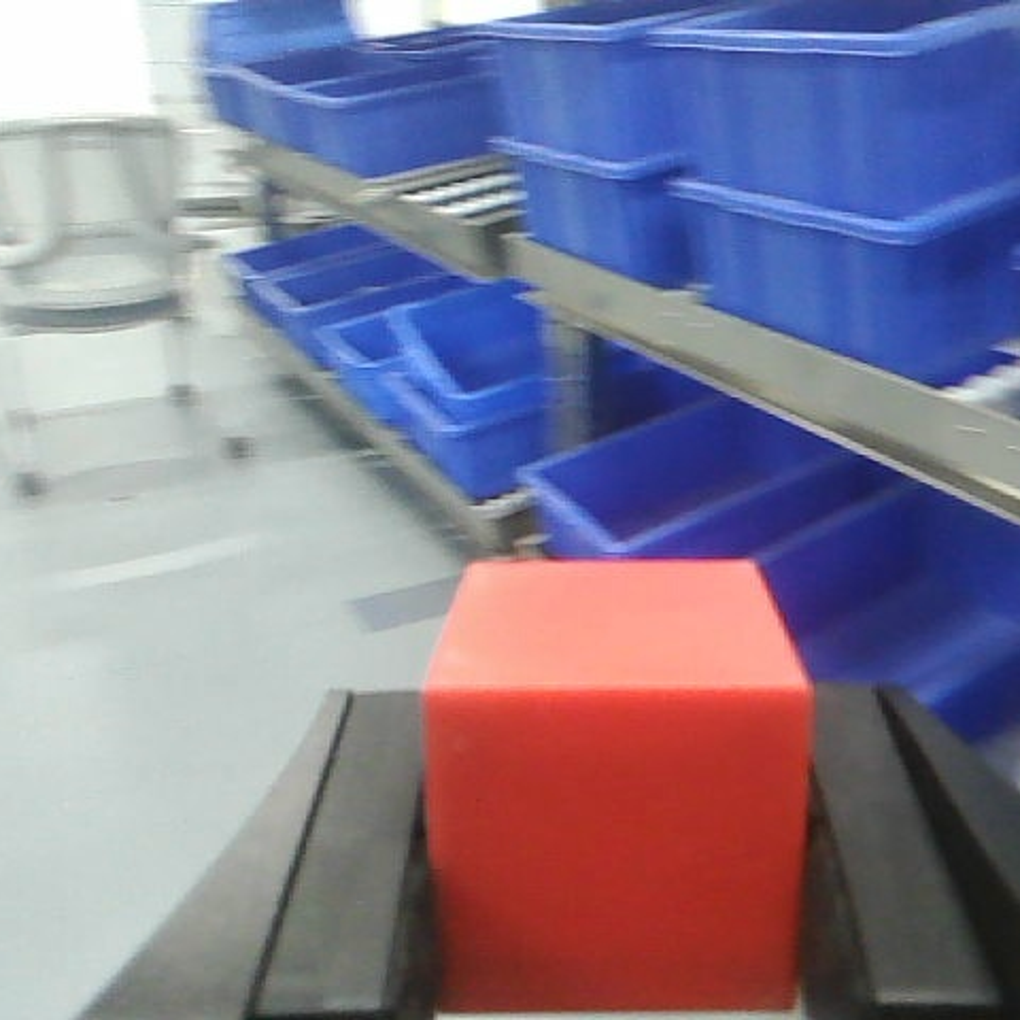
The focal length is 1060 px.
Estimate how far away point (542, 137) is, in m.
1.463
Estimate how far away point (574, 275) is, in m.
1.503
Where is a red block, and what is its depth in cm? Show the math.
Position in the image: (617, 787)
Endpoints: (426, 786), (808, 786)
Size in the image = 808 − 426 = 382 px
True size ≈ 3.4 cm
Distance from the camera = focal length × true size ÷ size in the image = 1060 × 3.4 ÷ 382 = 9.4 cm
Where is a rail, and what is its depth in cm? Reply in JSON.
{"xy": [868, 415], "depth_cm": 108.2}
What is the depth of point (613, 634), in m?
0.098
